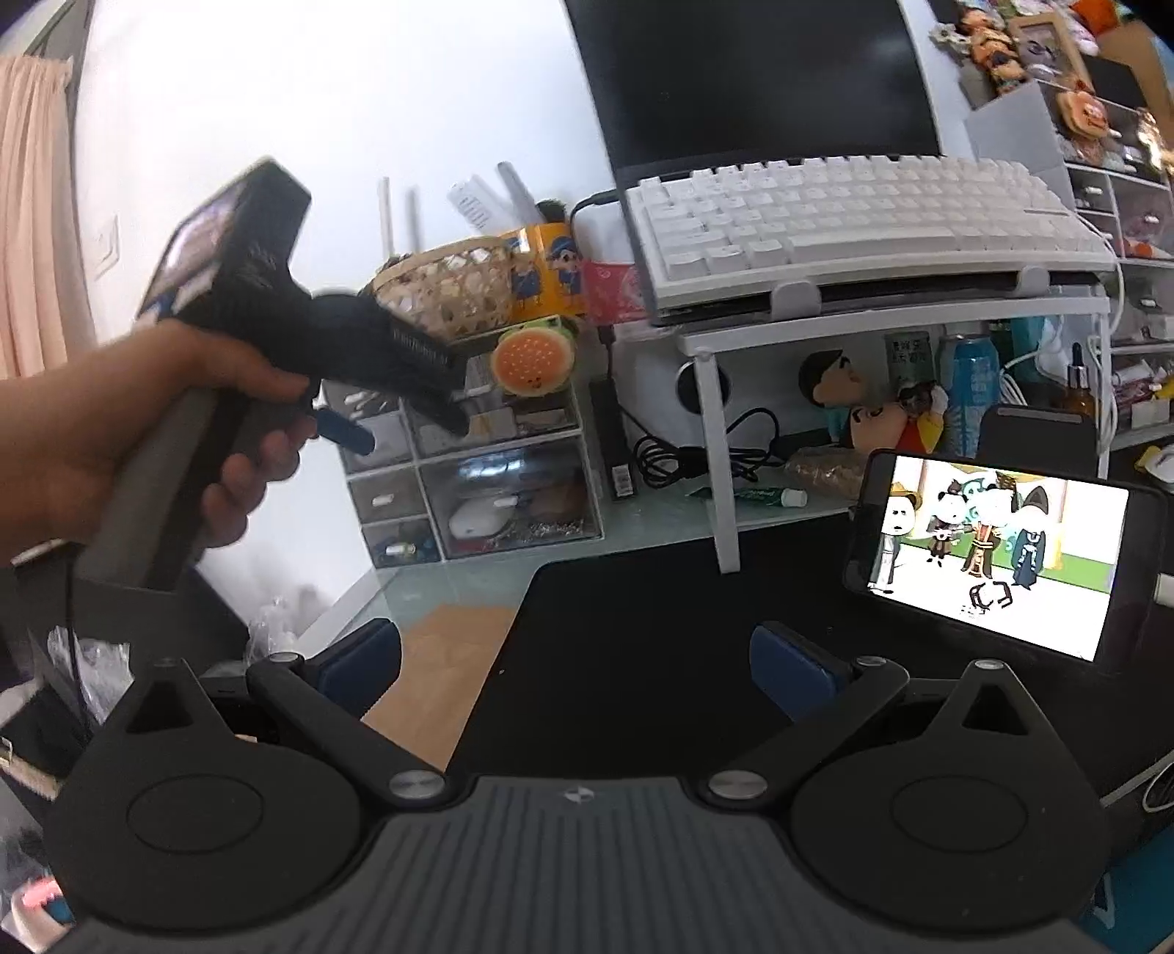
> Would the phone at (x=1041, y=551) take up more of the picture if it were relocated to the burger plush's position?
no
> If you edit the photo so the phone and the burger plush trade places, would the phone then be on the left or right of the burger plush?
left
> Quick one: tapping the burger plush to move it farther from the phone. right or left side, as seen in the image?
right
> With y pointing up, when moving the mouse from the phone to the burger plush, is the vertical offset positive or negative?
positive
